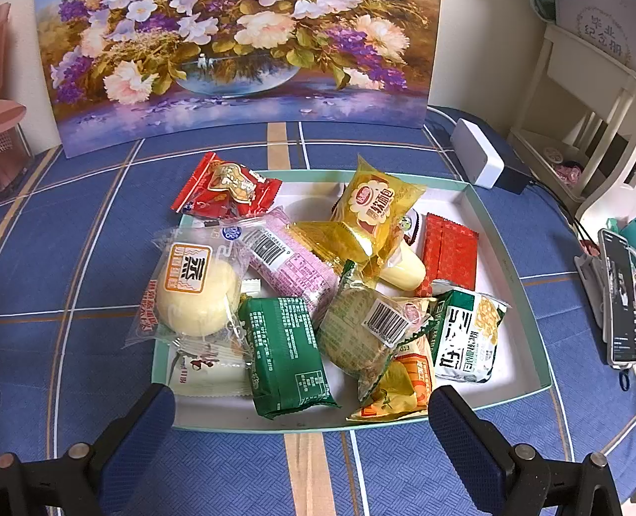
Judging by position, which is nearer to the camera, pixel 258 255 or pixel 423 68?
pixel 258 255

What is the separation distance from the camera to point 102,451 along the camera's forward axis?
0.174 ft

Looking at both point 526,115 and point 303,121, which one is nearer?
point 303,121

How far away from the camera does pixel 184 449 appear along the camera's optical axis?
0.161 meters

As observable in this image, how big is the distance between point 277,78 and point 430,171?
240 millimetres

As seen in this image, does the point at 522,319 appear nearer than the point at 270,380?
No

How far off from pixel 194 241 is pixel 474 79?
60.0cm

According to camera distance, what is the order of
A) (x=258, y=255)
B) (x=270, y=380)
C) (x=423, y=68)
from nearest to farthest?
1. (x=270, y=380)
2. (x=258, y=255)
3. (x=423, y=68)

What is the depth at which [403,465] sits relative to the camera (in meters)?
0.166

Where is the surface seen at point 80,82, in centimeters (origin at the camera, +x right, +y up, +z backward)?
(-34.4, 28.3, -29.8)

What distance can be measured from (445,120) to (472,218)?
266mm

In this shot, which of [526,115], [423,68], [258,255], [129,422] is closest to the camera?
[129,422]

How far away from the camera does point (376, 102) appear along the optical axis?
1.339 feet

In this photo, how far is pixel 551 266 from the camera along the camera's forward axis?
11.52 inches

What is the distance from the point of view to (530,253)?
0.300m

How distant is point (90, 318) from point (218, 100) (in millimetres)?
329

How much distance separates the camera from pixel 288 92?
388 mm

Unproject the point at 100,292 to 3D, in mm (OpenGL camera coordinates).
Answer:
(-200, -26, -229)

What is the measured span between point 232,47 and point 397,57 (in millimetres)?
228

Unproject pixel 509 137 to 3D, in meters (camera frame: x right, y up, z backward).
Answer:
(0.413, 0.272, -0.530)

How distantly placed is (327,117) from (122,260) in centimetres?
33.4

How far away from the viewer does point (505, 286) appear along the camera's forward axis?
0.251m

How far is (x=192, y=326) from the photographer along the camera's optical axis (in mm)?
165
